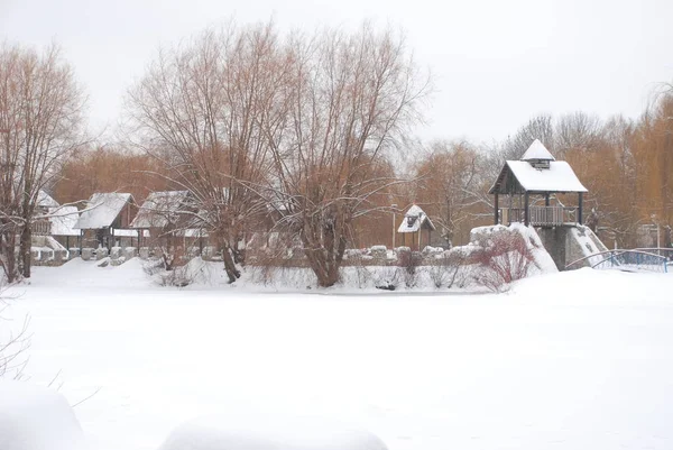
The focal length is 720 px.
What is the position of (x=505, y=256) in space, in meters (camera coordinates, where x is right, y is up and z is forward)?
(7.58, -1.41, 32.50)

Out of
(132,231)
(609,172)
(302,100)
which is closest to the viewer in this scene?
(302,100)

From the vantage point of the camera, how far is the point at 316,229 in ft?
117

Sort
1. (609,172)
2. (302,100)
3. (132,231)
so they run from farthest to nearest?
(132,231) > (609,172) > (302,100)

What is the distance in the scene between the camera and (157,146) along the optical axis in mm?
37594

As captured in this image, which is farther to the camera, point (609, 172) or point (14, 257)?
point (609, 172)

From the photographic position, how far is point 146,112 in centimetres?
3669

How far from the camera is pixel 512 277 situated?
32.3 m

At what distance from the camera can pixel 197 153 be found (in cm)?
3700

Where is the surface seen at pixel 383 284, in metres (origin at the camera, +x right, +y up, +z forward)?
(2.42, -3.09, 37.59)

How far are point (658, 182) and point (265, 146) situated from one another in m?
18.8

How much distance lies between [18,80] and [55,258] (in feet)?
55.0

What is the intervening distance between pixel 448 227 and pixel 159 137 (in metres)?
32.4

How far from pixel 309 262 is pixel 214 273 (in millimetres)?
6011

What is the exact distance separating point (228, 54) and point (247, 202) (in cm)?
764

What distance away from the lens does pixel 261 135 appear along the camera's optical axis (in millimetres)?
36281

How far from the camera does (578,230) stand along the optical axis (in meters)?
38.7

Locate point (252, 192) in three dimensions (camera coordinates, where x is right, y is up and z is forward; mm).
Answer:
(-4205, 1637, 36438)

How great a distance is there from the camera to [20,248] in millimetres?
40719

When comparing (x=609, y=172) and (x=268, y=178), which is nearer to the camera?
(x=268, y=178)

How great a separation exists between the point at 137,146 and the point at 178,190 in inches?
132

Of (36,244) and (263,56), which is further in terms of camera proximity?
(36,244)

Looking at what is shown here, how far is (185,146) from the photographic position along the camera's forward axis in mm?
37125
